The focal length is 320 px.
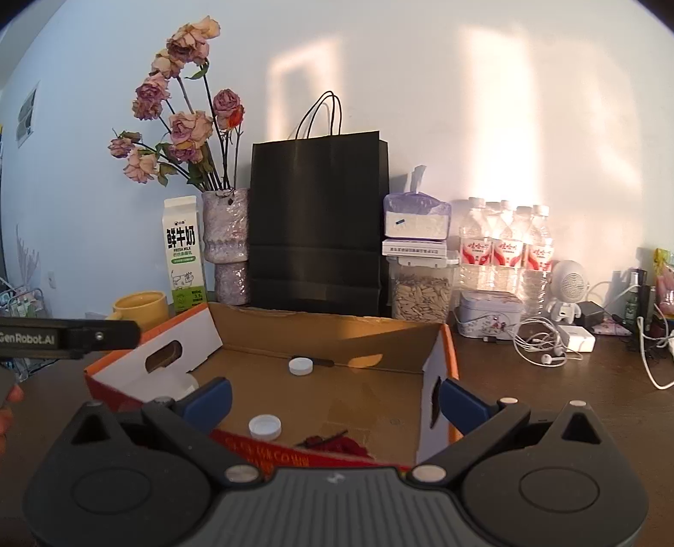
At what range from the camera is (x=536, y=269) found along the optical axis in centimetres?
50.5

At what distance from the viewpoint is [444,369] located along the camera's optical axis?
0.274 meters

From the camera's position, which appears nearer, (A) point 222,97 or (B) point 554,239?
(A) point 222,97

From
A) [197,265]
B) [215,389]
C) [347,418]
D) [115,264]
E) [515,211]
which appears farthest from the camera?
[115,264]

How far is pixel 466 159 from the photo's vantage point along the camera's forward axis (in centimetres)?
55.2

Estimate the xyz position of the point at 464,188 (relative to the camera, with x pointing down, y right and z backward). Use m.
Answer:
(-0.167, 0.244, -0.566)

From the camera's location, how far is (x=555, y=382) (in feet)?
1.087

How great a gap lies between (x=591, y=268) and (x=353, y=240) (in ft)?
1.648

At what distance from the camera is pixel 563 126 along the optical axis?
47.0cm

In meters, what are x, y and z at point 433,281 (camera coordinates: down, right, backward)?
(0.011, 0.157, -0.508)

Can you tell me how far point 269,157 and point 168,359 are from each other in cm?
39.8

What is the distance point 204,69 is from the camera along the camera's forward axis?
15.90 inches

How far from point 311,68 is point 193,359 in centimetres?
62.1

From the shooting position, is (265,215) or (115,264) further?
(115,264)

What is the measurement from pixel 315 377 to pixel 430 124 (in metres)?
0.504

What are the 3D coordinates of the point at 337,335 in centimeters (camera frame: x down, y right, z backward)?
(7.6, 0.1, -39.2)

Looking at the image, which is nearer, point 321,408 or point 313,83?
point 321,408

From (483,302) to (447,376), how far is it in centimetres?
26.4

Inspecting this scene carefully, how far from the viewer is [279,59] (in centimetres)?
61.3

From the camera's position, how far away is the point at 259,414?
30.0 centimetres

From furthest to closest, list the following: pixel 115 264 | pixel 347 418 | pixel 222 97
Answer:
pixel 115 264 > pixel 222 97 > pixel 347 418

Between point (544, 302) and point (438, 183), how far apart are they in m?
0.312

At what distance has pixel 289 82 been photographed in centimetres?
61.9
